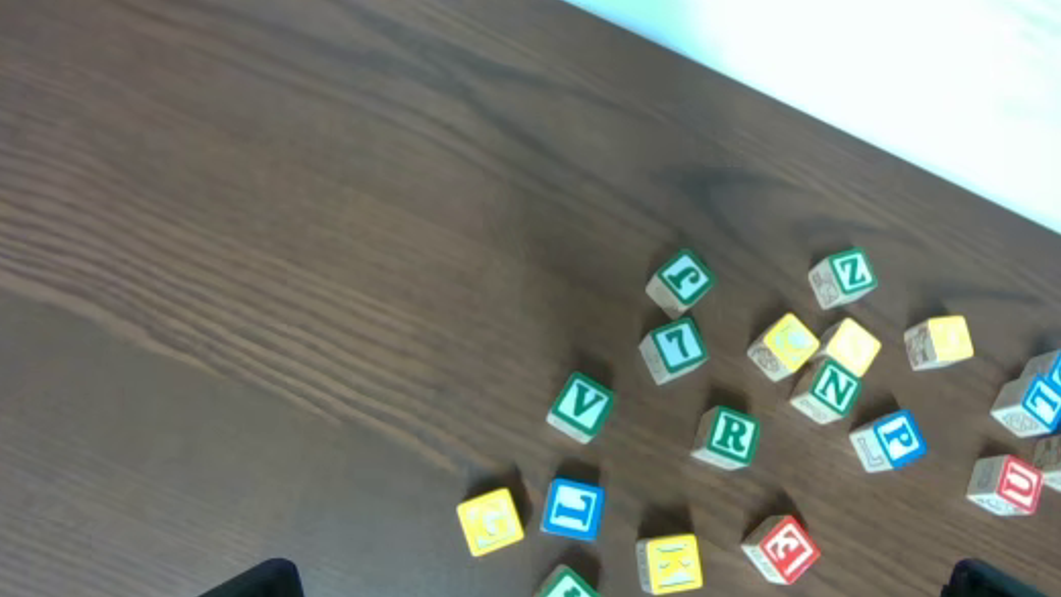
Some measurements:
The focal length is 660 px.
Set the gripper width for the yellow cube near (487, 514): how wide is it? 3.0 cm
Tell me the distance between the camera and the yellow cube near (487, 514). 36.9 cm
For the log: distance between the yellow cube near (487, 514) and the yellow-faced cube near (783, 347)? 21.1 cm
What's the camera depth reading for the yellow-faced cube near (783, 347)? 42.8 cm
